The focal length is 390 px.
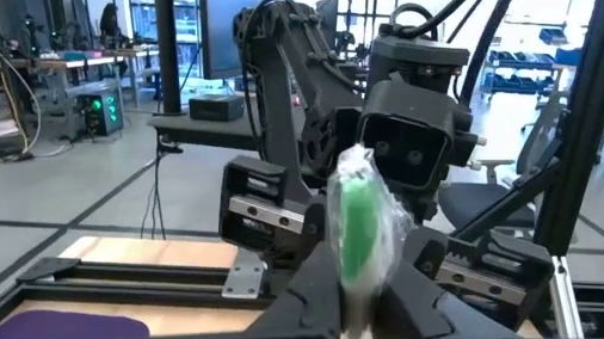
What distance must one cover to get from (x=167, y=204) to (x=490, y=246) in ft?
9.322

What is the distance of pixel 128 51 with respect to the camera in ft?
15.791

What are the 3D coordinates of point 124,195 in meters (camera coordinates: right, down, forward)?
(-1.349, 0.198, 2.987)

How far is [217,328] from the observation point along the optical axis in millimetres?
496

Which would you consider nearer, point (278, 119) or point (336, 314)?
point (336, 314)

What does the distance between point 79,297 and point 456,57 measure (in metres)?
0.562

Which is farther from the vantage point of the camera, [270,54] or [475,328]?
[270,54]

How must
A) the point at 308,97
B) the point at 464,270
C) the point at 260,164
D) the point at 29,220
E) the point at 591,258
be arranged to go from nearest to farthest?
the point at 464,270 < the point at 260,164 < the point at 308,97 < the point at 591,258 < the point at 29,220

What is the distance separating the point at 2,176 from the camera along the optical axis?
326.0 cm

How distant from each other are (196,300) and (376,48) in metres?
0.431

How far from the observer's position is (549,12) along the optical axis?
166.57 inches

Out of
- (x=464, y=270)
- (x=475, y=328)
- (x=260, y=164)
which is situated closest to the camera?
(x=475, y=328)

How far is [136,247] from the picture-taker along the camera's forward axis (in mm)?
678

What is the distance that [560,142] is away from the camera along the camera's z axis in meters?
0.450

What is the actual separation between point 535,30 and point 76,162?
4.969 metres

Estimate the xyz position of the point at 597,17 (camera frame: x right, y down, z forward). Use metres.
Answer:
(0.318, -0.164, 0.407)

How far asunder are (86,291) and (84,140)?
4.302 meters

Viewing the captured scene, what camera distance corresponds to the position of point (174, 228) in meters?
2.504

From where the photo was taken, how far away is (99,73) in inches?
189.98

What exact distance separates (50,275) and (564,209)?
0.712 metres

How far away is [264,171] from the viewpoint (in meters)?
0.229

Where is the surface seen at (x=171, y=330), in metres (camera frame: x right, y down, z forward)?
(-0.168, 0.207, 0.493)

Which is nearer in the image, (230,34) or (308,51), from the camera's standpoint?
(308,51)
